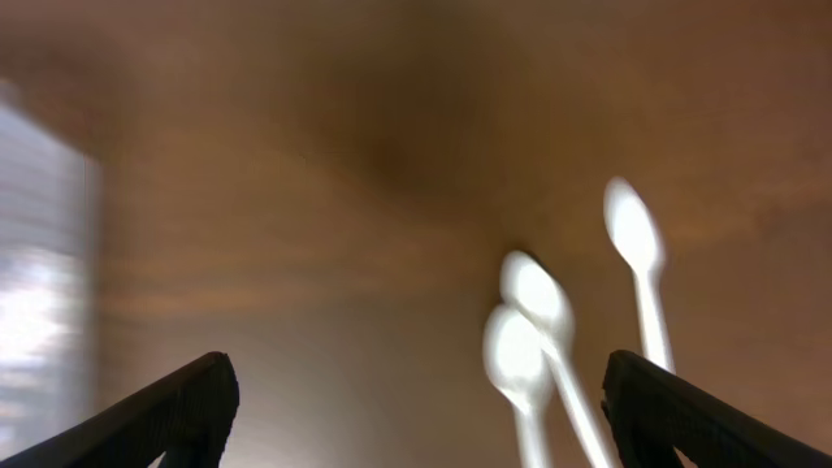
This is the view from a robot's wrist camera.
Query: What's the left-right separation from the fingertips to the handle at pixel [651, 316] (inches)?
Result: right: 7.0 inches
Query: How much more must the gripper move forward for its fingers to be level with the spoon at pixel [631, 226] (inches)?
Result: approximately 8.6 inches
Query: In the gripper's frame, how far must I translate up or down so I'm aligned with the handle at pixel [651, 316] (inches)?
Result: down: 4.5 inches
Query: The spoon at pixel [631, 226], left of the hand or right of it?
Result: right
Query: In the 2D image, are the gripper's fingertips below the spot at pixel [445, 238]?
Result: yes
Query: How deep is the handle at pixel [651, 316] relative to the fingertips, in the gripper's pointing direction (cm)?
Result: approximately 18.7 centimetres
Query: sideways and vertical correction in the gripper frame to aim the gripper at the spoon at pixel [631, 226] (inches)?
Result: right: 6.4 inches, down: 2.2 inches
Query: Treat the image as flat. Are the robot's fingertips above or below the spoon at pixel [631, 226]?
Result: below
